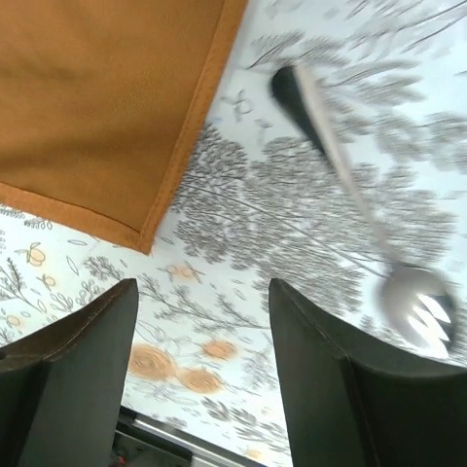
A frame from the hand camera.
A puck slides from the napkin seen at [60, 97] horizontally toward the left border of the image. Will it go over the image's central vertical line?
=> no
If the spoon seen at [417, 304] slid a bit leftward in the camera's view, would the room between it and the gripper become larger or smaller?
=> smaller
